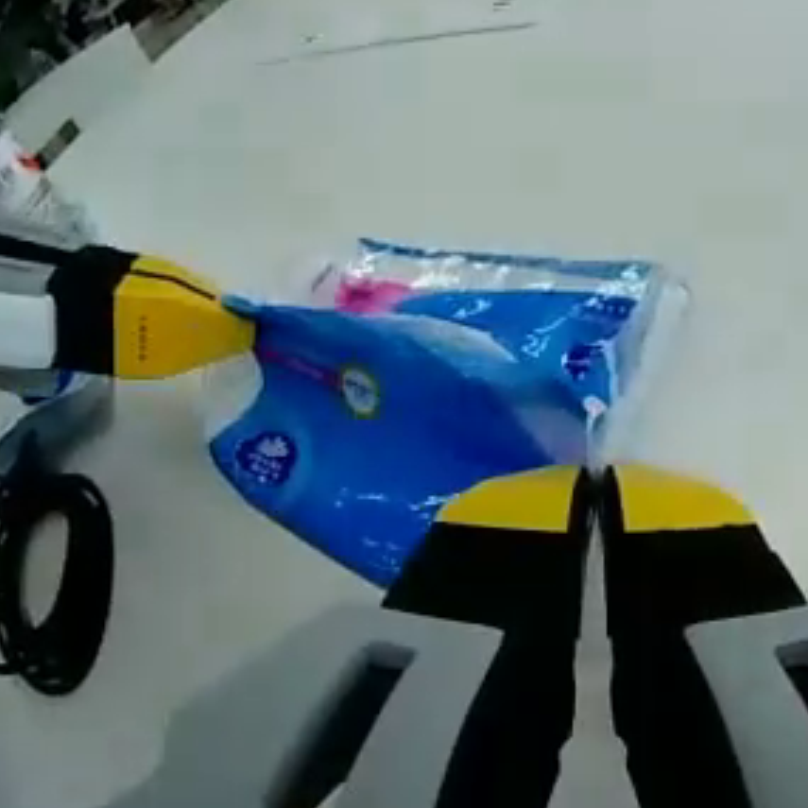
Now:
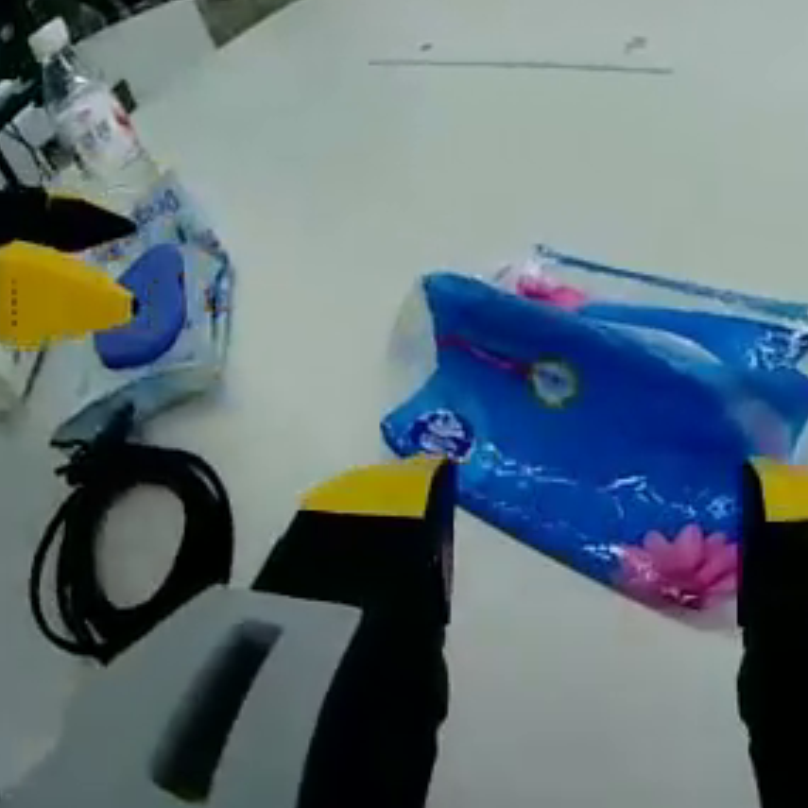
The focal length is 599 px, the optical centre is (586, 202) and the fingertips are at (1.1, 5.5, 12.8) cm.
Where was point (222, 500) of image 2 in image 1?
[105, 518]
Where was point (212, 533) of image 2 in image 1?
[93, 552]
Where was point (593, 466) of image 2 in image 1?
[397, 477]
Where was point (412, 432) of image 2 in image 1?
[239, 453]
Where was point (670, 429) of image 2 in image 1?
[462, 432]
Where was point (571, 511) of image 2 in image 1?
[382, 528]
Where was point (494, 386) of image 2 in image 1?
[312, 400]
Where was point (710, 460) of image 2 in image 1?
[507, 468]
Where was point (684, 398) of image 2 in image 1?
[472, 397]
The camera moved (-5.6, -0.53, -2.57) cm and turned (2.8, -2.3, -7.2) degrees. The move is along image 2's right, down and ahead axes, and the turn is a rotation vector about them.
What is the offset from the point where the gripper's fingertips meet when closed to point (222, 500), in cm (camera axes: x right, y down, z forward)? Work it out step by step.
Same point in image 1: (105, 518)
Lens distortion: too large to triangulate
Depth ≈ 17.7 cm
Right of the camera ≈ -13.9 cm
Down from the camera ≈ 11.4 cm
From the fingertips = (right, down, depth) - fingertips = (-13.9, 11.4, 17.7) - (1.1, 5.5, 12.8) = (-15.0, 5.9, 4.9) cm
Between the fingers? no
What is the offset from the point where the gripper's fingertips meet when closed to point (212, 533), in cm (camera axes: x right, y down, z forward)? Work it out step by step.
Same point in image 1: (93, 552)
Lens distortion: too large to triangulate
Depth ≈ 16.2 cm
Right of the camera ≈ -13.6 cm
Down from the camera ≈ 12.1 cm
From the fingertips = (right, down, depth) - fingertips = (-13.6, 12.1, 16.2) - (1.1, 5.5, 12.8) = (-14.7, 6.6, 3.4) cm
Between the fingers? no
